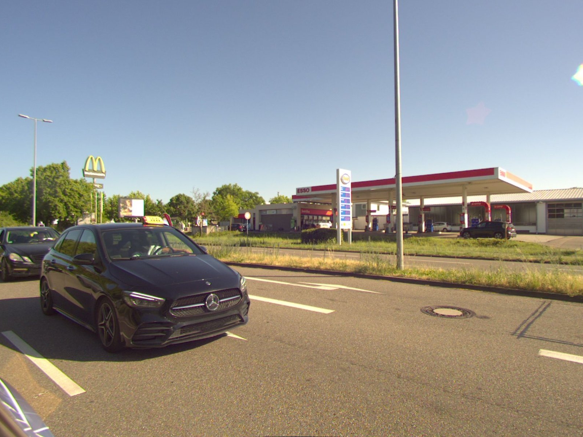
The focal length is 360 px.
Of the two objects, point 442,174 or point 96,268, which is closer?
point 96,268

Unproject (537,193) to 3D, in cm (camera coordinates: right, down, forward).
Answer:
(3677, -360, 5335)

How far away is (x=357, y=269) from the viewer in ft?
32.9

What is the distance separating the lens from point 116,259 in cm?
583

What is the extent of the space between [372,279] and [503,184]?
105 ft

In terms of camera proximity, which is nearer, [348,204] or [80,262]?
[80,262]

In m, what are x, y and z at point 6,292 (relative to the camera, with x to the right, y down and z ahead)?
(-6.53, 1.65, 8.48)

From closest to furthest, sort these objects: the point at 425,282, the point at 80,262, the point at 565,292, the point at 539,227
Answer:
the point at 80,262
the point at 565,292
the point at 425,282
the point at 539,227

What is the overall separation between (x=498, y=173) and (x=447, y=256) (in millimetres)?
14407

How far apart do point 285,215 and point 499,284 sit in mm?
49355

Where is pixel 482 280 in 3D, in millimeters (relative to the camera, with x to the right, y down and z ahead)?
(4265, 1334, 7993)

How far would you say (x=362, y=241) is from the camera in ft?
114

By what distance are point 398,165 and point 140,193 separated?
70047mm

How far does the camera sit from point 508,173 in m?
32.9

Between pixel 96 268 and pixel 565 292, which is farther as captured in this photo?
pixel 565 292

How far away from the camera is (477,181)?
33018mm

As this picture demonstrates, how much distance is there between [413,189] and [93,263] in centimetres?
3764

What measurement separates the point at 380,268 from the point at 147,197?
6902 cm

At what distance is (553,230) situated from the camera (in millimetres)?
46838

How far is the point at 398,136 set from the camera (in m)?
9.78

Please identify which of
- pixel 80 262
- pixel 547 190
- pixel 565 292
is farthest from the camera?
pixel 547 190

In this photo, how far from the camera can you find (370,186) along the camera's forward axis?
38682mm

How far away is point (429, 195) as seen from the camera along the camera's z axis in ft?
148
